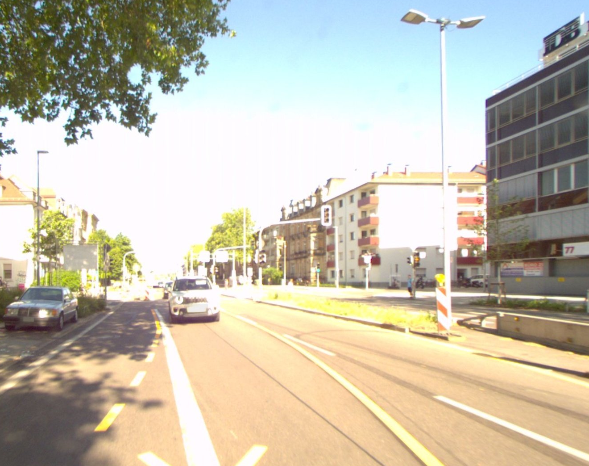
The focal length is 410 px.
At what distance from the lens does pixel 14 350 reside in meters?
8.41

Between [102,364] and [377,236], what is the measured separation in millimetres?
54244

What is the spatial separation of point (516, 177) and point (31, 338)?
37.8 metres

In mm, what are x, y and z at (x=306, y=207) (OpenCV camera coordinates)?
(1113, -4598, 83601)

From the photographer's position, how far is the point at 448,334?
10.3 meters

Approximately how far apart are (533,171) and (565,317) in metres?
19.6

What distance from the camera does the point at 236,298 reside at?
3118 cm

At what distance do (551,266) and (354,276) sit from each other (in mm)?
29390

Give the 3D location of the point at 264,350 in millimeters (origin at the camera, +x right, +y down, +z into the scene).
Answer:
(-748, 2678, 9136)

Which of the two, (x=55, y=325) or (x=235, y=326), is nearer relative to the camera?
(x=55, y=325)

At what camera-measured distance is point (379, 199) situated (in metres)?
59.9

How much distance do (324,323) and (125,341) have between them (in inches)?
273

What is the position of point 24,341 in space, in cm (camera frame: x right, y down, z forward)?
(-756, 299, 975)

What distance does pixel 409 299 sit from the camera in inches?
1301

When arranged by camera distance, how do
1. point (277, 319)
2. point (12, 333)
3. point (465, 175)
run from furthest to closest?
point (465, 175) > point (277, 319) > point (12, 333)

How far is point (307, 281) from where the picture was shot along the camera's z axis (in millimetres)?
71454

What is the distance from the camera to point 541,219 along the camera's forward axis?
35.9 metres

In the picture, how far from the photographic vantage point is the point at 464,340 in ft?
35.2

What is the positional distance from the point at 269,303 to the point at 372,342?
1335cm

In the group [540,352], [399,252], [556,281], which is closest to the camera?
[540,352]

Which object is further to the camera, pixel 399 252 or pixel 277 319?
pixel 399 252

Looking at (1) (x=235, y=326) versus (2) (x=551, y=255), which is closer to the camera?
(1) (x=235, y=326)

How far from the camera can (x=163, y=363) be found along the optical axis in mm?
7424
